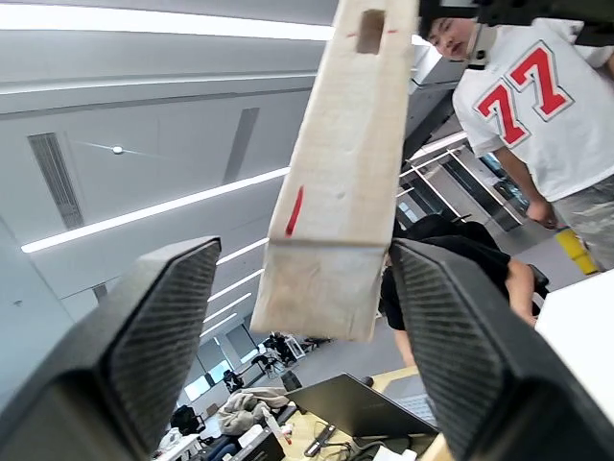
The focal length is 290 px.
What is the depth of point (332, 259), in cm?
9.6
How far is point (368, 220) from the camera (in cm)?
9.7
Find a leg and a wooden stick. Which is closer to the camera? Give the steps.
Leg: at (587, 210), depth ≈ 90.9 cm
Wooden stick: at (331, 225), depth ≈ 9.7 cm
Depths: 9.7 < 90.9
Closer: wooden stick
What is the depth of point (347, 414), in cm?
76.1
